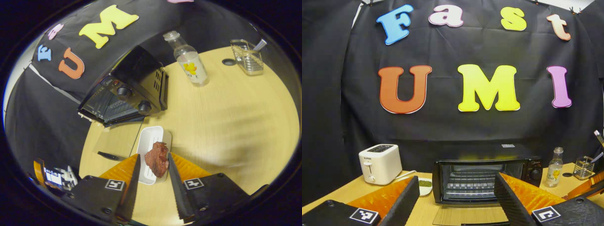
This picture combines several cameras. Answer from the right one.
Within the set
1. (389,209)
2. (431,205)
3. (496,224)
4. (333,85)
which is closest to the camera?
(389,209)

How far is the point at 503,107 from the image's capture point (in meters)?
0.778

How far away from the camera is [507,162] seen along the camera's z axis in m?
0.399

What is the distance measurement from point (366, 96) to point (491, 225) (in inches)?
33.61

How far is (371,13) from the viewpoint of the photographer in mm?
770

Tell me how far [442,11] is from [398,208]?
1.071 metres

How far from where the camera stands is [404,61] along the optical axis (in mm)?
813

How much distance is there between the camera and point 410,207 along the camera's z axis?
10.9cm

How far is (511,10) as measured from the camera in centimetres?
79.4

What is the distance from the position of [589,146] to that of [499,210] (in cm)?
84.8

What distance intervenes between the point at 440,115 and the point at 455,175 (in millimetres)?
341

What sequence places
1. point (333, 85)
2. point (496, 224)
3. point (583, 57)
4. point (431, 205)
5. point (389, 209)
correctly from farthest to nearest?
1. point (583, 57)
2. point (333, 85)
3. point (431, 205)
4. point (496, 224)
5. point (389, 209)

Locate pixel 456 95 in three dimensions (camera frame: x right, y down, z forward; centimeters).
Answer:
(1.6, -10.1, 79.3)

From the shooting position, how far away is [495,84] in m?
0.792

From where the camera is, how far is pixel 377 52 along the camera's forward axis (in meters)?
0.799

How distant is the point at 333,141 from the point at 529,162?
88.7 centimetres

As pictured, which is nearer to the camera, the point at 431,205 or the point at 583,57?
the point at 431,205

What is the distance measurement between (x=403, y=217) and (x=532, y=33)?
1.099 meters

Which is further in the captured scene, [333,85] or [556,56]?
[556,56]

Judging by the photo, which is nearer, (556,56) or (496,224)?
(496,224)

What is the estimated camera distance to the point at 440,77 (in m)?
0.810

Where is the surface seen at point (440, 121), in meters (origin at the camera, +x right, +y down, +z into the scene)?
(-0.060, 0.046, 0.782)

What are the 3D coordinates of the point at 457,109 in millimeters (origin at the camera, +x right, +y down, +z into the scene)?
(21, -18, 785)
